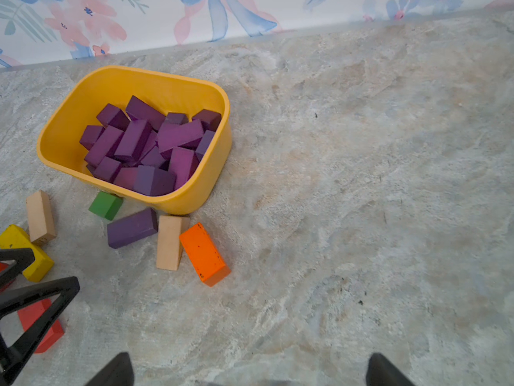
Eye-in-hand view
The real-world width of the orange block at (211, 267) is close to 3.2 centimeters.
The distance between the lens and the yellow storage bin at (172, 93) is 37.5 centimeters.
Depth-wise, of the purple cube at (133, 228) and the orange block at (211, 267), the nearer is the orange block.
